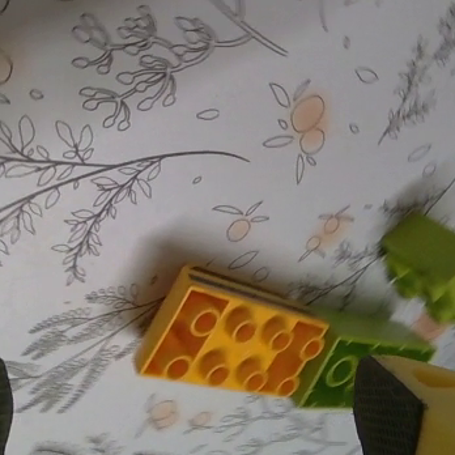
To touch the orange brick seen at 237,340 and then the green brick seen at 343,356, should the gripper travel to the right or left? Answer: right
Moving the green brick seen at 343,356 only sideways to close the gap with the orange brick seen at 237,340, does it go left or right? Answer: left
